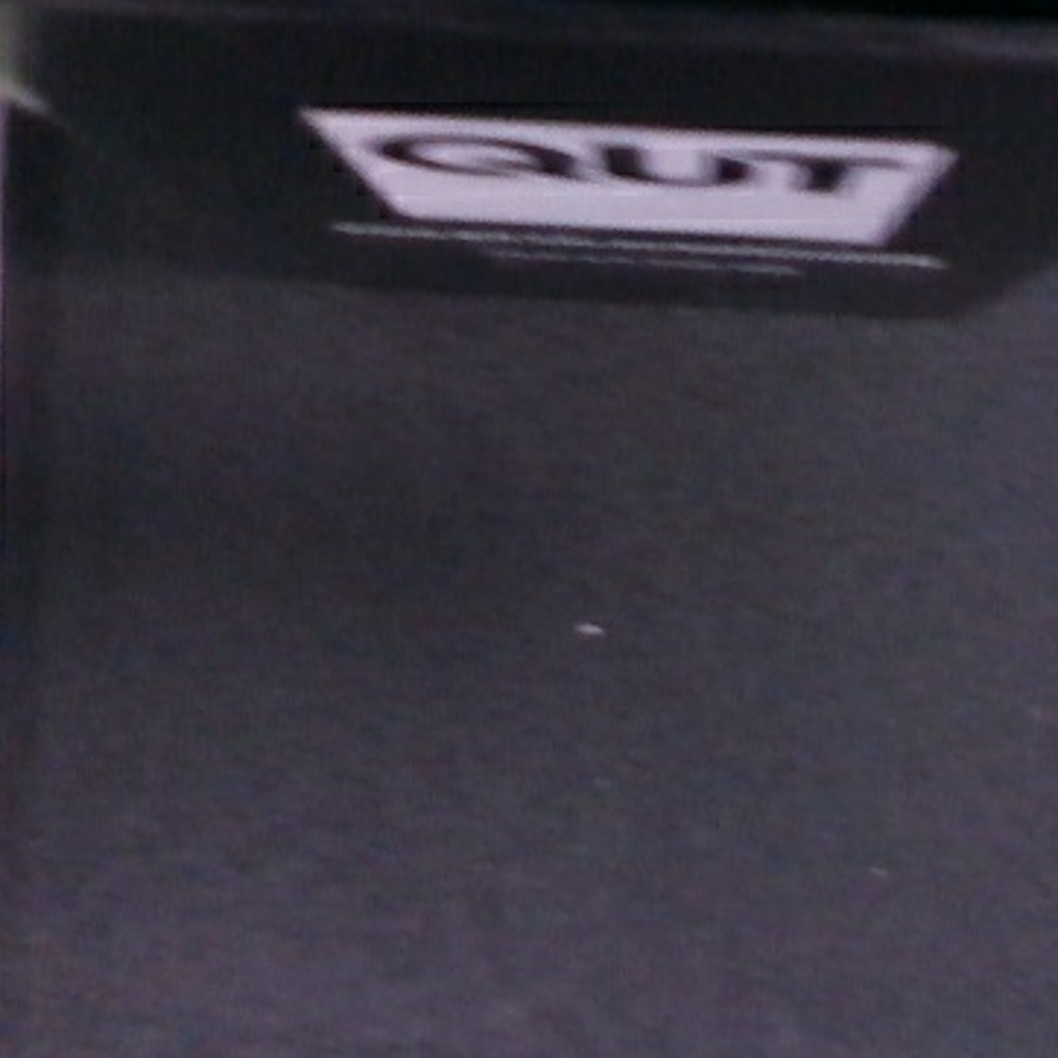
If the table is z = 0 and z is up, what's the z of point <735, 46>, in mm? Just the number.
128
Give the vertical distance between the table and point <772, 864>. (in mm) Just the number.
0
